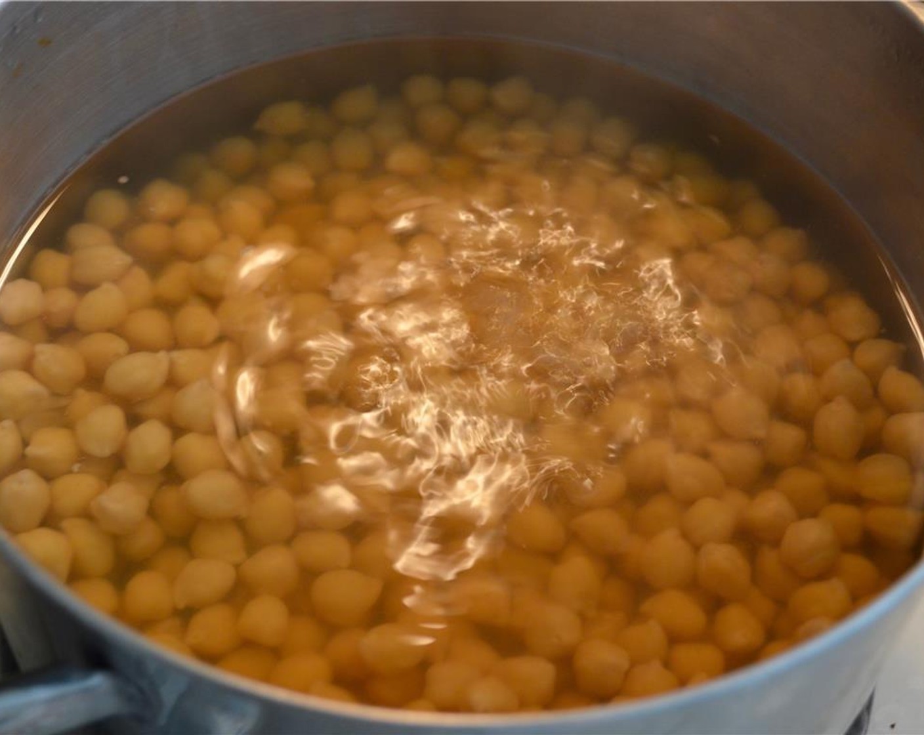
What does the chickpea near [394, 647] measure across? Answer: ~0.9 cm.
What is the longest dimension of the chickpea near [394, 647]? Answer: ~1.4 cm.
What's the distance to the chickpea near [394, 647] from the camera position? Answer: ~28.7 cm.
